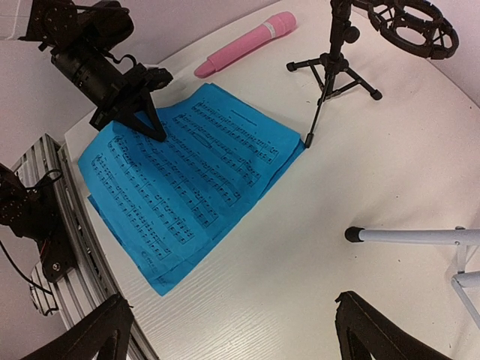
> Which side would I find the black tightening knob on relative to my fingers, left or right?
Right
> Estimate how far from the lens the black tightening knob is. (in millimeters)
Approximately 239 mm
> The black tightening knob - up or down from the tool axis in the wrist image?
Up
